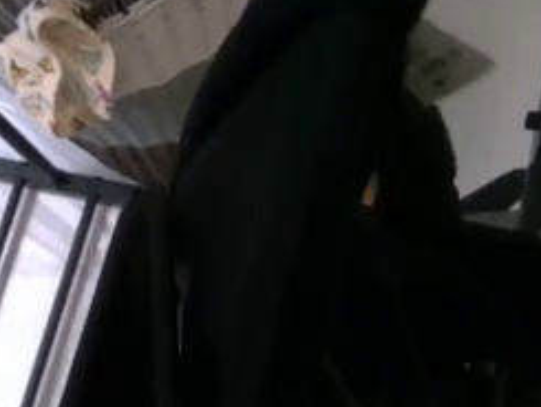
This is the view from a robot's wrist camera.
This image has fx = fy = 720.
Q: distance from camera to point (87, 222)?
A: Close to 114.8 cm.
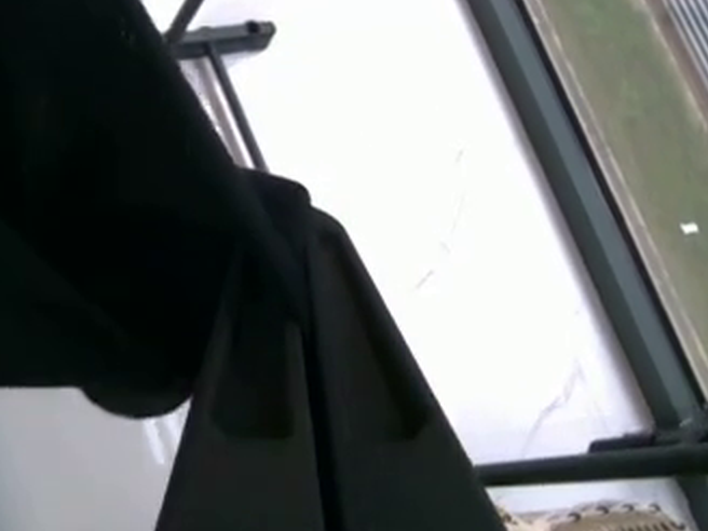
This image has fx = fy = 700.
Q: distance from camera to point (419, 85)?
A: Close to 137.6 cm.
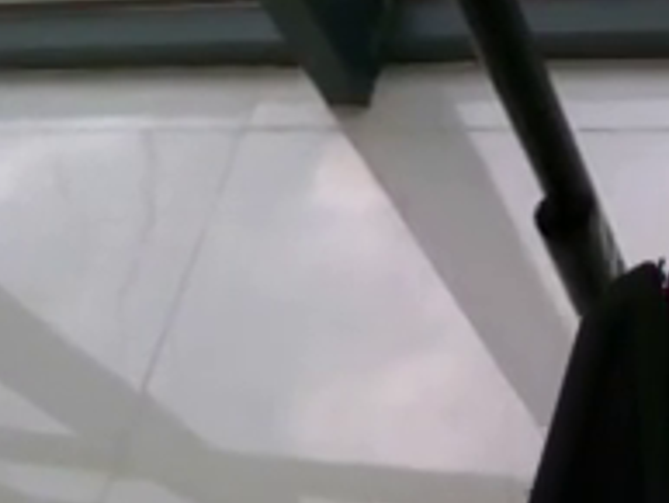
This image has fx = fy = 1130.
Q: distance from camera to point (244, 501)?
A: Close to 125.3 cm.
